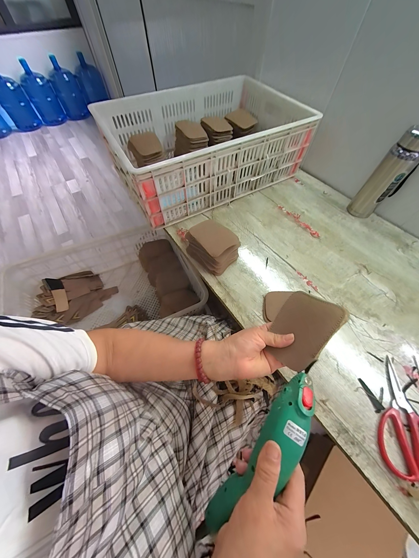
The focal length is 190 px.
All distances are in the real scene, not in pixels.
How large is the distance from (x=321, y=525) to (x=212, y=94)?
5.009 feet

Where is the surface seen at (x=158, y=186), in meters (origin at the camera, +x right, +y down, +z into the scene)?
(-0.128, -0.232, 0.468)

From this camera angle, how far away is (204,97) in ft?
2.42

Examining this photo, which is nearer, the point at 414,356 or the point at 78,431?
the point at 78,431

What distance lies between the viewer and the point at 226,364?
0.28 meters

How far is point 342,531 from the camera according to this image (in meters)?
0.56

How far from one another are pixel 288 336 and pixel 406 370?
31.6 cm

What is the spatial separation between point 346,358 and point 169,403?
37.1 cm

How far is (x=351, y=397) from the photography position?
36.0 centimetres

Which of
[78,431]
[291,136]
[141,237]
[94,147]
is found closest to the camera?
[78,431]

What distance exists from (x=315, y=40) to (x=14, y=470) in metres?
1.49

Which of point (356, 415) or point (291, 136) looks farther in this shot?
point (291, 136)

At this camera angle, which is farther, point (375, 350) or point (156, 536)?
point (375, 350)

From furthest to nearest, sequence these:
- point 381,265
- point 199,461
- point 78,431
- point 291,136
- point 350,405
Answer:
point 291,136 → point 381,265 → point 350,405 → point 199,461 → point 78,431

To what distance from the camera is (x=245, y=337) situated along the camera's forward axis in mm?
289

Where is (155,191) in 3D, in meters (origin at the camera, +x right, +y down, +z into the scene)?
(-0.137, -0.221, 0.472)

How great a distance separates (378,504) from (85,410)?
0.93 metres

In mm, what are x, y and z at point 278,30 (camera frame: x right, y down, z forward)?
(264, -948, 714)

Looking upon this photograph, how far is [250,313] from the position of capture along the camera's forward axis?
445 mm

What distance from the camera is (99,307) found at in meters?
0.80

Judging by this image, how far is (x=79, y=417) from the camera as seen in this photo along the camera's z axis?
147 mm

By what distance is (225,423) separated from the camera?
35.8 centimetres

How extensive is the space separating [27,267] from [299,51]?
1.45 m
